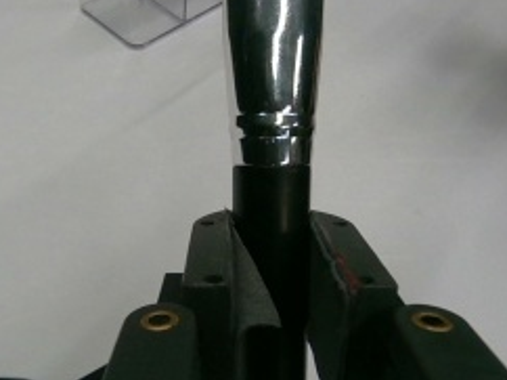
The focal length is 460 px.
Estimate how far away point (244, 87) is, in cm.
7.9
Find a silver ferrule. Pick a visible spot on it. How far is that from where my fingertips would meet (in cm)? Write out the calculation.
Where the fingertips would meet: pixel (263, 259), depth: about 11.4 cm
Silver ferrule: pixel (271, 3), depth: about 7.6 cm
Forward = object depth - fingertip depth = 7.6 - 11.4 = -3.8 cm
Right of the fingertips: about -0.2 cm
Down from the fingertips: about -4.5 cm
Distance = sqrt(forward^2 + right^2 + down^2) = sqrt((-3.8)^2 + (-0.2)^2 + (-4.5)^2) = 5.9 cm
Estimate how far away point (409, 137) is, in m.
0.28
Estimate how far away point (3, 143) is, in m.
0.24
